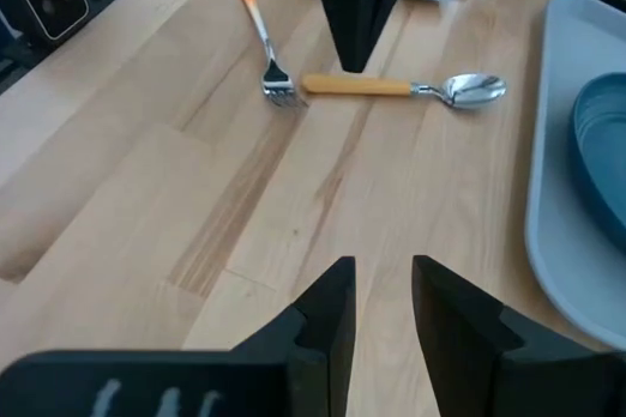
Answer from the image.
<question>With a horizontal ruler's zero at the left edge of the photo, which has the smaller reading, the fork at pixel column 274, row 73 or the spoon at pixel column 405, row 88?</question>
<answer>the fork</answer>
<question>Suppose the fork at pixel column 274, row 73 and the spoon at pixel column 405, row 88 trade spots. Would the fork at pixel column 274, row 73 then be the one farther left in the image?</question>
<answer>no</answer>
